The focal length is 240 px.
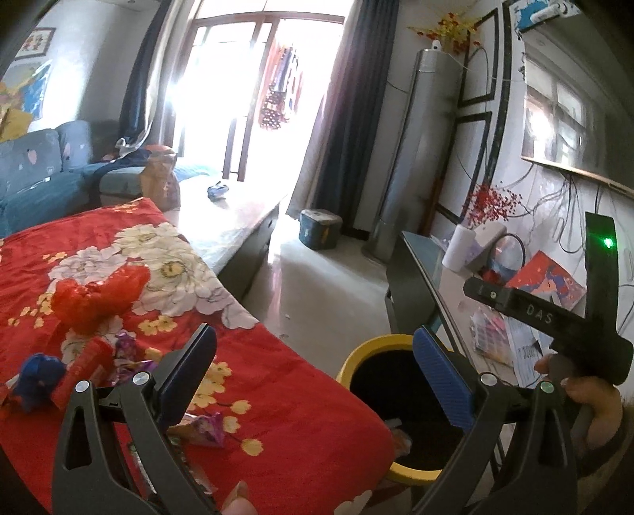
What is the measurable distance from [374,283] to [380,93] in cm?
152.8

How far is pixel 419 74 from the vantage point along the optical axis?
1302mm

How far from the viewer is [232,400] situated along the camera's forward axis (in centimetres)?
18.4

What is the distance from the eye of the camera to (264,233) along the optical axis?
1302 millimetres

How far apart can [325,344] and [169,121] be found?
2722 mm

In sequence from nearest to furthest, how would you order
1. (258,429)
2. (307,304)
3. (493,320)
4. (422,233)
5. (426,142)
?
(258,429) < (493,320) < (307,304) < (426,142) < (422,233)

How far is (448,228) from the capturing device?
1.499m

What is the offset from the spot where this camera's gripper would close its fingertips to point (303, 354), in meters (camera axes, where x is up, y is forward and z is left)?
(-0.360, 0.836, 0.050)

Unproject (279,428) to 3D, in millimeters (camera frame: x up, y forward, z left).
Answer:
(-143, 169, 31)

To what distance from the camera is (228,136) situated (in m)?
2.105

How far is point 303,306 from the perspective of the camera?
125.8cm

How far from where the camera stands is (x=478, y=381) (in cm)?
6.0

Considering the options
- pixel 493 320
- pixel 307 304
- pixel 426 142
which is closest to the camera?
pixel 493 320

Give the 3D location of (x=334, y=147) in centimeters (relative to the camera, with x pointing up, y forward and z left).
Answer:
(90.6, 181.2, -15.2)

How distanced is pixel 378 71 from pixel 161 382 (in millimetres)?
2208

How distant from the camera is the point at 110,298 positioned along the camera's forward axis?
0.686 ft

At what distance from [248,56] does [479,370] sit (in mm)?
2806

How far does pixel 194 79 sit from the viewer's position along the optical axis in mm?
1857

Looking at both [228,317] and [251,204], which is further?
[251,204]

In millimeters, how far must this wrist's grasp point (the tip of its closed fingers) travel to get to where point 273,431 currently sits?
120

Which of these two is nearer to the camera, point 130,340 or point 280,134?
point 130,340

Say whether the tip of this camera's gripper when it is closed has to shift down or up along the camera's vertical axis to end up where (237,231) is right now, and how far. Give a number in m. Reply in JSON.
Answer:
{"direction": "up", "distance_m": 0.143}

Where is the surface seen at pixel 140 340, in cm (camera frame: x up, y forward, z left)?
(-9.0, 20.7, 19.4)

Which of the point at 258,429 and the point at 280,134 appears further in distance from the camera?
the point at 280,134

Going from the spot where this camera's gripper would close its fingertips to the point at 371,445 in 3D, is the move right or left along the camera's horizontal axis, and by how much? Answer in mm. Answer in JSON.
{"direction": "right", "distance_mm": 50}

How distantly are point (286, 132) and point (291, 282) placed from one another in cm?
203.5

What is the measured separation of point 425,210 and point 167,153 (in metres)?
1.765
